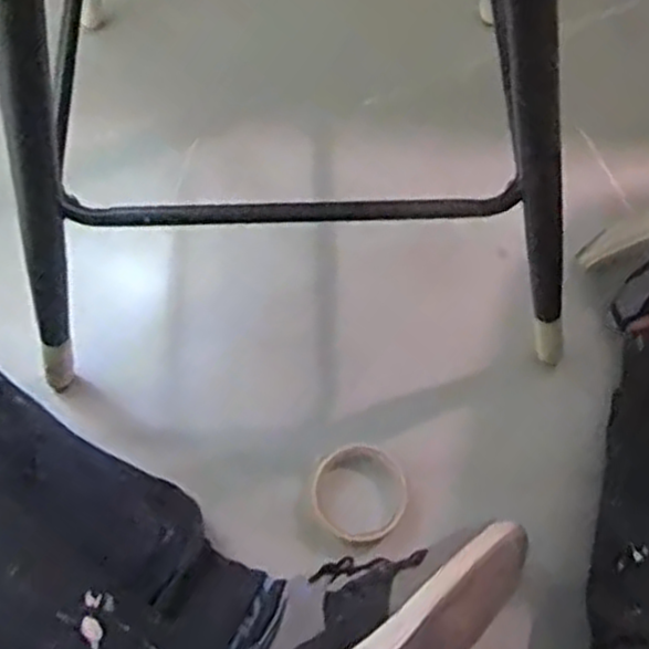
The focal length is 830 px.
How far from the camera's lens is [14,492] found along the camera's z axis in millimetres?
680

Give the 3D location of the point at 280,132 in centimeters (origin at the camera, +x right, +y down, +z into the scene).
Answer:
(-5.1, -22.5, 96.3)

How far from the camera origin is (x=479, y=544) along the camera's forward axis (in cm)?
71.5

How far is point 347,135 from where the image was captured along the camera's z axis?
0.95m

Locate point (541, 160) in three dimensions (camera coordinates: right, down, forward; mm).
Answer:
(156, -117, 579)

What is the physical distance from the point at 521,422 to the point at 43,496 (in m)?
0.45

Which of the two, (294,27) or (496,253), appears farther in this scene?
(294,27)

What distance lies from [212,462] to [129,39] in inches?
20.67

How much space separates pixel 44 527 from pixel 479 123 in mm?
587

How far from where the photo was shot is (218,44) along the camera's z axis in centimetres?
100.2

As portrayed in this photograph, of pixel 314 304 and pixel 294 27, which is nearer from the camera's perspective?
pixel 314 304

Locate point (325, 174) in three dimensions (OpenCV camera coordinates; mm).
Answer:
(2, -171, 938)

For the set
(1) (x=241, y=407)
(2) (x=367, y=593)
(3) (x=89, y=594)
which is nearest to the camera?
(3) (x=89, y=594)

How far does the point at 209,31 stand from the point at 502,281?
470 millimetres

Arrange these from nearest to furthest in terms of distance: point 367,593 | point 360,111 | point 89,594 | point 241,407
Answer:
point 89,594
point 367,593
point 241,407
point 360,111

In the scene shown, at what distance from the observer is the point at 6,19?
487 mm

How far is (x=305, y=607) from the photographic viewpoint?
71.7 centimetres

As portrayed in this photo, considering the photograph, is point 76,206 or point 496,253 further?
point 496,253

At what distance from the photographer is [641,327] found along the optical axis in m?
0.81

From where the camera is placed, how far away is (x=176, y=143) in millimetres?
958

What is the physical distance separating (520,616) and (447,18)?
2.126ft

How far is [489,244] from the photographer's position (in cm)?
90.7

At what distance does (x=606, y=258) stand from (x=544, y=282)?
0.17 metres
